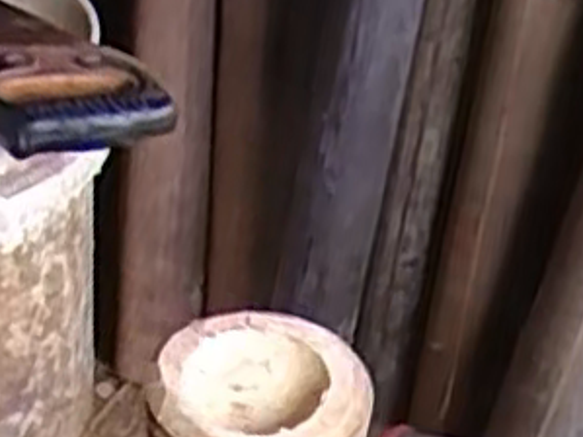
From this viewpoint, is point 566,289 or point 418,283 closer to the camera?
point 566,289

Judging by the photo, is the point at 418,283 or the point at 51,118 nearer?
the point at 51,118

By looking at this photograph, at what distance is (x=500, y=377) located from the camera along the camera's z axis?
0.851 m

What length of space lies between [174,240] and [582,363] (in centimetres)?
40.1

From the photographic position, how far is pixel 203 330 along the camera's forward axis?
0.470 meters

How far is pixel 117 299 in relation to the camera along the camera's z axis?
3.565 ft

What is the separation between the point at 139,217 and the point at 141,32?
156 millimetres

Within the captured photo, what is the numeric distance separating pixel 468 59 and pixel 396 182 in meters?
0.103

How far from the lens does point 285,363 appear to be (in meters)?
0.469

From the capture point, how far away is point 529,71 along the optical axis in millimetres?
816

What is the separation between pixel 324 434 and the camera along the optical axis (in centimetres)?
43.8

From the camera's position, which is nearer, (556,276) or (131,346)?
(556,276)

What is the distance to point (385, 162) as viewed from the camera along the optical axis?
2.838ft

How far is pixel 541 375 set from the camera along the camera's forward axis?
799 millimetres

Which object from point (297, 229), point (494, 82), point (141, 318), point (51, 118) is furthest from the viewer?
point (141, 318)

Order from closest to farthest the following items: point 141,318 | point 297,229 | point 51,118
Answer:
point 51,118, point 297,229, point 141,318

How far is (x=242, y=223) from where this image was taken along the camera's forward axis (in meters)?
0.990

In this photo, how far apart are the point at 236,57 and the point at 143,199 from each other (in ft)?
0.504

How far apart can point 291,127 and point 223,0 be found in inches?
5.76

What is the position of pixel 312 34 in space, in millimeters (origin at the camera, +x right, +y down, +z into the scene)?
(15, -128, 881)

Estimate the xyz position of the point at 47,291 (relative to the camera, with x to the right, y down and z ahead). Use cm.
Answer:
(-18.0, 5.4, 91.7)

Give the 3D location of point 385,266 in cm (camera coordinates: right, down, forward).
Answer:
(6.8, 3.5, 90.9)

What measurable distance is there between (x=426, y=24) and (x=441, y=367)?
238mm
